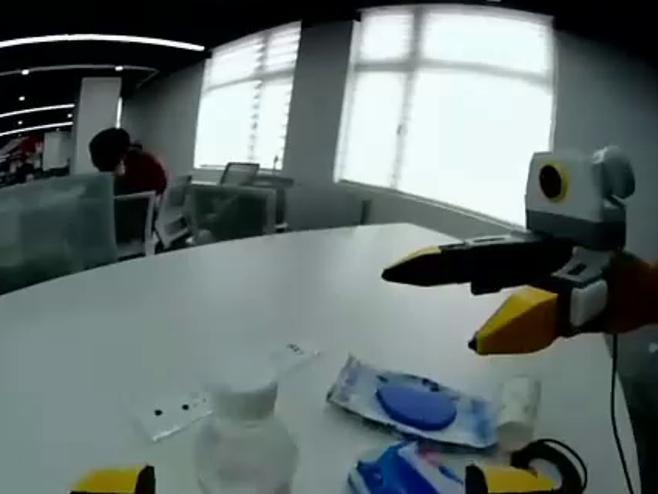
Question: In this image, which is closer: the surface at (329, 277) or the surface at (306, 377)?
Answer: The surface at (306, 377).

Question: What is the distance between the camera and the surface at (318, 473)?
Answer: Roughly 0.263 m.

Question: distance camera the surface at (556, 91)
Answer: Roughly 1.594 m.

